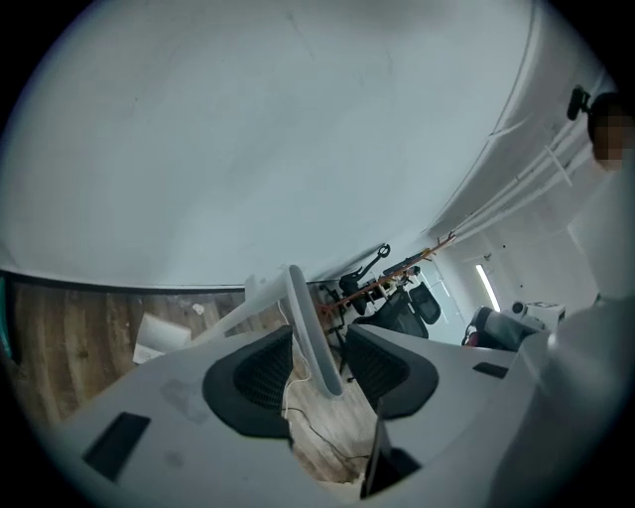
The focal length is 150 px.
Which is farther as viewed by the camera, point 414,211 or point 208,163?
point 414,211

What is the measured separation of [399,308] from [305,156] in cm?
121.7

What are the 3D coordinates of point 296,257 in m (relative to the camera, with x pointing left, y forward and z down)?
(0.146, 0.920, 0.028)

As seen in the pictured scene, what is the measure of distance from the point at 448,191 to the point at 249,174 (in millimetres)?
1774

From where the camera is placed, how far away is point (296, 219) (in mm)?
575

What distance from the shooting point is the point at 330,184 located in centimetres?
48.3

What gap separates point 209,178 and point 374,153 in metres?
0.48

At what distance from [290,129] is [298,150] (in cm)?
5.9

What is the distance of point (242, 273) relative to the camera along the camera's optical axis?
0.76 m

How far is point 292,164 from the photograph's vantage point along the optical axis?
34.9cm

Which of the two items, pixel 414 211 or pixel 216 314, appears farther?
pixel 414 211

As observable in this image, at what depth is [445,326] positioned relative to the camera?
10.216 feet

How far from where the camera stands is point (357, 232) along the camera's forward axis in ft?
3.40

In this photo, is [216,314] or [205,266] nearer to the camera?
[205,266]

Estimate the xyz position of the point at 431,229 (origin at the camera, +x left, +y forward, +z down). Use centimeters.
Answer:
(-306.7, 354.6, -64.5)

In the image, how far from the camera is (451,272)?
3.24m

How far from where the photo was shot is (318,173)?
16.37 inches
